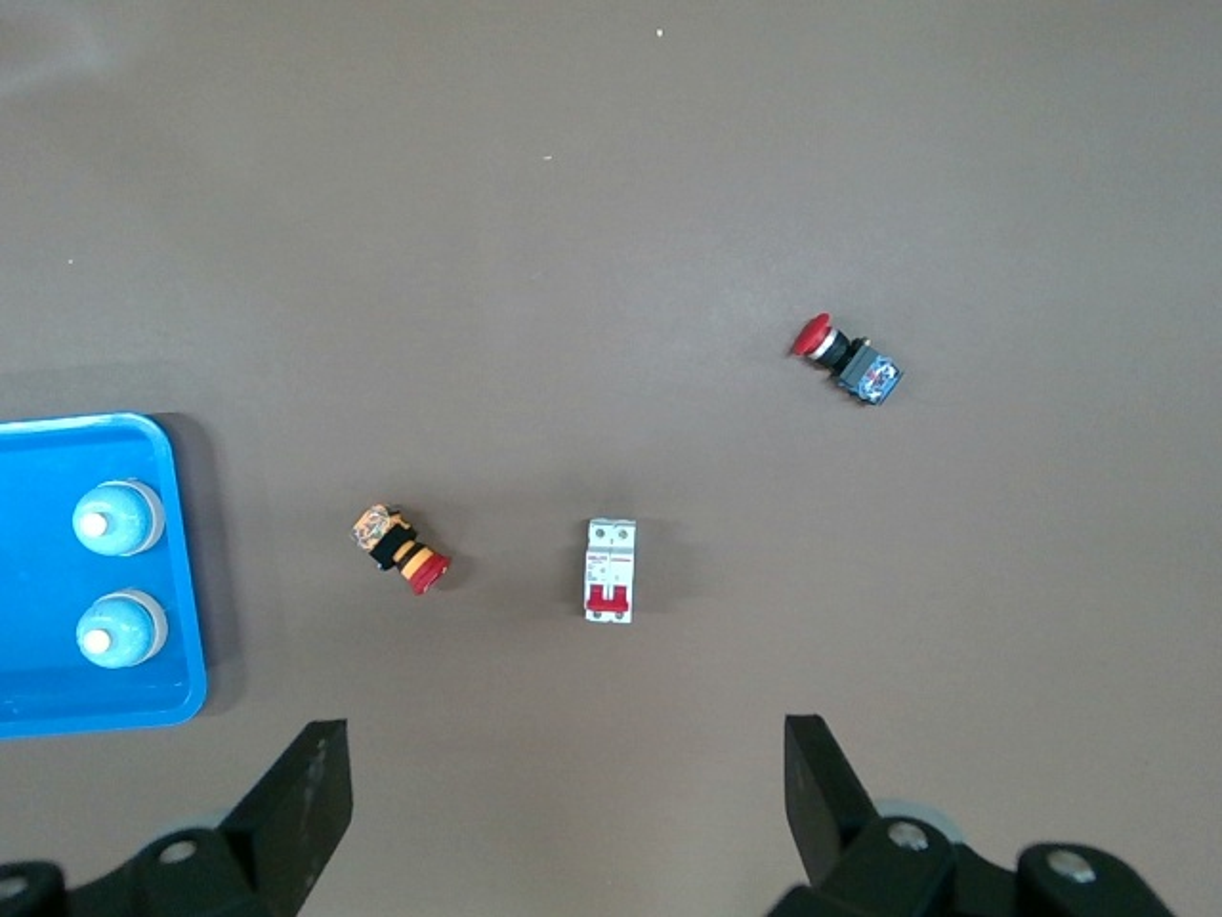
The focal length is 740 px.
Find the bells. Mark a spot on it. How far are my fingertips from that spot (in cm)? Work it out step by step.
Where the fingertips would meet: pixel (566, 730), depth ≈ 16.4 cm
Bells: pixel (119, 518), depth ≈ 58.8 cm
Ahead = object depth - fingertip depth = 58.8 - 16.4 = 42.4 cm
Right of the fingertips ≈ -38.8 cm
Down from the fingertips ≈ -1.4 cm
Distance = √(ahead² + right² + down²) = √(42.4² + (-38.8)² + (-1.4)²) = 57.5 cm
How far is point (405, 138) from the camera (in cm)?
58.5
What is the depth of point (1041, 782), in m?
0.616
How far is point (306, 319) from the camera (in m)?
0.603
